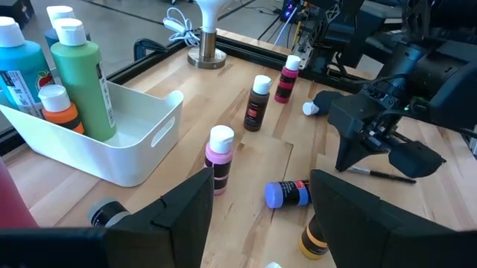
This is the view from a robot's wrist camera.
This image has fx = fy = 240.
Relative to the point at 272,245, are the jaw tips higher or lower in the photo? In the photo, the jaw tips appear higher than the point at 272,245.
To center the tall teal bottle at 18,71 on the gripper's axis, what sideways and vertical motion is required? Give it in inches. The alignment correction needed for the tall teal bottle at 18,71 in the end effector's frame is 9.8 inches to the left and 1.3 inches up.
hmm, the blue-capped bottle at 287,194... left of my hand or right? It's right for the blue-capped bottle at 287,194.
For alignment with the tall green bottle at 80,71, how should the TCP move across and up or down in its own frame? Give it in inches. In gripper coordinates, pointing the fingers straight at the tall green bottle at 80,71 calls for a shift of 7.9 inches to the left and 1.2 inches up.
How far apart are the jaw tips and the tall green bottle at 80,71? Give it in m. Around 0.281 meters to the tall green bottle at 80,71.
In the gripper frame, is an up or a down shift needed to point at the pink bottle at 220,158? For pointing at the pink bottle at 220,158, the required vertical shift in the gripper's frame is down.
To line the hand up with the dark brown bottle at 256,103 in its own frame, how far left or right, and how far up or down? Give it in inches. In the end effector's frame, pointing the fingers straight at the dark brown bottle at 256,103 calls for a shift of 0.6 inches to the right and 1.2 inches down.
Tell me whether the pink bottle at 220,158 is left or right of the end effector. I'd say left.
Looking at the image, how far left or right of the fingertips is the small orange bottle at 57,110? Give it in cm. Maybe 22.4 centimeters to the left.
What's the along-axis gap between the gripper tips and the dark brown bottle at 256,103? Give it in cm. 30.3 centimeters forward.
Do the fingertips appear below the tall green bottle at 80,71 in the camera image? Yes.
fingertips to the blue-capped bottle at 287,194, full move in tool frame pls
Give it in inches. In the gripper frame, the offset from the fingertips to the blue-capped bottle at 287,194 is 1.9 inches to the right, 4.8 inches down and 6.7 inches forward.
